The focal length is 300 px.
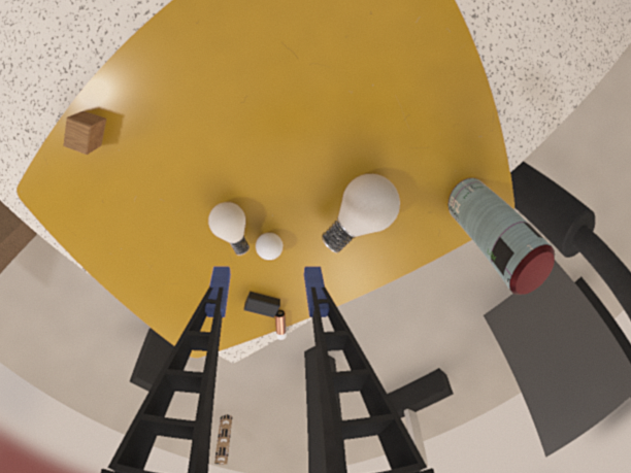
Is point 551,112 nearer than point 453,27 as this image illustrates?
No

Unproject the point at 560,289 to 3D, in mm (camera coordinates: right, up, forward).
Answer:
(1588, -320, 1427)

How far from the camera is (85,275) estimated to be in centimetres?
128.1

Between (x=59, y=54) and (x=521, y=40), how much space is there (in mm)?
475

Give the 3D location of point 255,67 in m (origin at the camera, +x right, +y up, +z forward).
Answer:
(-0.047, 0.145, 0.220)

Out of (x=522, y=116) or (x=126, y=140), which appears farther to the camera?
(x=522, y=116)

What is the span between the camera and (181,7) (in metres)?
0.178

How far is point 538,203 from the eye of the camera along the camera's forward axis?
1.331ft

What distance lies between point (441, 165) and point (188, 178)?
0.858 feet

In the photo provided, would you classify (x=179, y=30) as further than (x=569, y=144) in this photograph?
No

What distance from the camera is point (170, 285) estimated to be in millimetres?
345

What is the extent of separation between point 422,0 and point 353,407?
2.786 m

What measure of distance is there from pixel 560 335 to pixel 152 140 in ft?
6.699

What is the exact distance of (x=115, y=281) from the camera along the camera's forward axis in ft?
1.095

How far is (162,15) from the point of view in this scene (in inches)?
7.03

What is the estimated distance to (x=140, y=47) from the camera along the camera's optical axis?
0.191 m

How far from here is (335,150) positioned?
271 millimetres

